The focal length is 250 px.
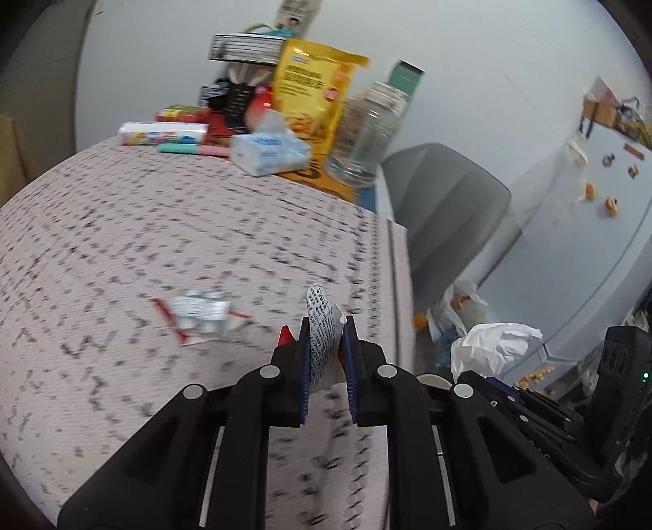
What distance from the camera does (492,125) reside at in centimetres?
66.8

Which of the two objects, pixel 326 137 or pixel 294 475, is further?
pixel 326 137

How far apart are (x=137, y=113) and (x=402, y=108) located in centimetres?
118.4

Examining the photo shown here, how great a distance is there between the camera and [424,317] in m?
1.005

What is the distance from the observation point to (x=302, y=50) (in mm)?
434

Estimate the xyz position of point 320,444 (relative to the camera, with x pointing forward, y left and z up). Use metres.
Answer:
(0.148, 0.003, -0.134)

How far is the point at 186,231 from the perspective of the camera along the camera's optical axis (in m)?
0.258

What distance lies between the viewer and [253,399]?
63mm

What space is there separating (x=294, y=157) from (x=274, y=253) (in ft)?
0.809

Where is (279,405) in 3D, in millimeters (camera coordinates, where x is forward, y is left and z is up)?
(65, 14, -43)

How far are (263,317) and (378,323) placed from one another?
0.392 feet

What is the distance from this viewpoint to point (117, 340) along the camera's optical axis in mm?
143

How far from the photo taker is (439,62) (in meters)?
0.581

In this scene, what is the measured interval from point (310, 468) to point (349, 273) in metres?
0.218

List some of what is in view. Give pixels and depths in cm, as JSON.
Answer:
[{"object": "patterned desk", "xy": [162, 228], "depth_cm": 24.9}]

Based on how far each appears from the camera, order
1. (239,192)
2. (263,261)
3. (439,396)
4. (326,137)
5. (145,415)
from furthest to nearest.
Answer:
(326,137) → (239,192) → (263,261) → (145,415) → (439,396)

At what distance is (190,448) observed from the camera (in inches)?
1.70

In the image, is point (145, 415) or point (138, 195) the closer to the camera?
point (145, 415)
